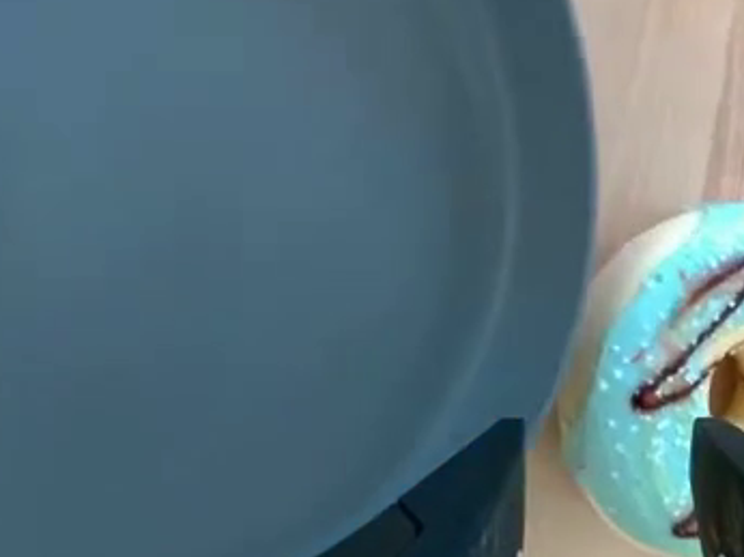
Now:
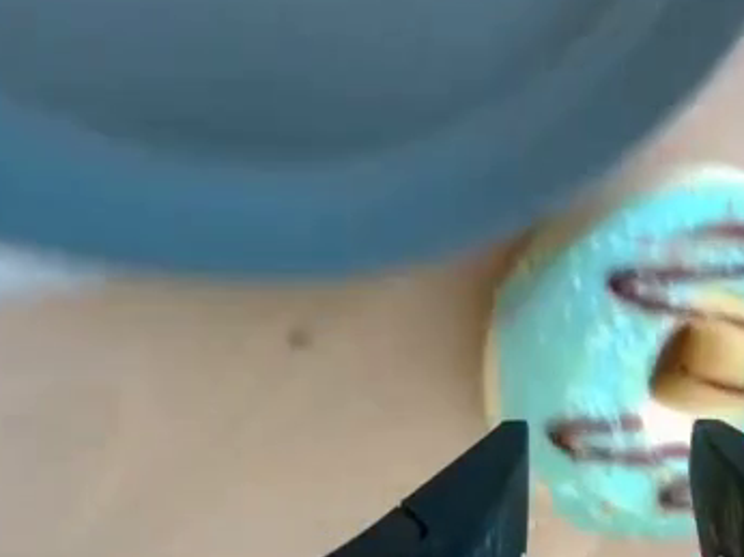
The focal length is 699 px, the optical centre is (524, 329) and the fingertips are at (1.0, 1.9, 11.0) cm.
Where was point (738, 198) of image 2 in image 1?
[684, 259]
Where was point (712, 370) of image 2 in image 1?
out of view
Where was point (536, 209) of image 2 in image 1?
[551, 391]
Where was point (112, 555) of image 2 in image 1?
out of view
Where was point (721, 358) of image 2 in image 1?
out of view
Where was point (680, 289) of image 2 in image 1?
[691, 365]
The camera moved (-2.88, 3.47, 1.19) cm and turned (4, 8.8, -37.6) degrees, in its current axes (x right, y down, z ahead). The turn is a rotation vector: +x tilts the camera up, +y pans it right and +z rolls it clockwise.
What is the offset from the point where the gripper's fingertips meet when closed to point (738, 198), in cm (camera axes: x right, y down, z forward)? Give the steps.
Match in image 1: (684, 259)
Lens distortion: small
Corrected for the turn = (684, 259) rotated by (-4, -8.8, 37.6) degrees = (575, 382)
Disparity in y = 382 - 198 = 184 px
Pixels from centre = 382 - 329 = 53 px
Depth = (focal length · move down - pixels from centre · move ahead) / disparity = (699 · 3.47 - 53 · 1.19) / 184 = (2425.53 - 63.07) / 184 = 2362.46 / 184 = 12.8 cm
Right of the camera = (x - centre x) · depth / focal length = (738 - 524) · 12.8 / 699 = 3.9 cm
Down from the camera = (y - centre y) · depth / focal length = (198 - 329) · 12.8 / 699 = -2.4 cm
From the fingertips = (right, down, depth) - fingertips = (3.9, -2.4, 12.8) - (1.0, 1.9, 11.0) = (2.9, -4.3, 1.8) cm
Would closing now pinch that exact spot? no
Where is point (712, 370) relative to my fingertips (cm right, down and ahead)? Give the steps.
Match in image 1: out of view, so can't triangulate
Depth ≈ 14.4 cm
Right of the camera = (x - centre x) · depth / focal length = (712 - 524) · 14.4 / 699 = 3.9 cm
Down from the camera = (y - centre y) · depth / focal length = (370 - 329) · 14.4 / 699 = 0.8 cm
From the fingertips = (right, down, depth) - fingertips = (3.9, 0.8, 14.4) - (1.0, 1.9, 11.0) = (2.9, -1.1, 3.4) cm
Would closing now pinch that exact spot? no
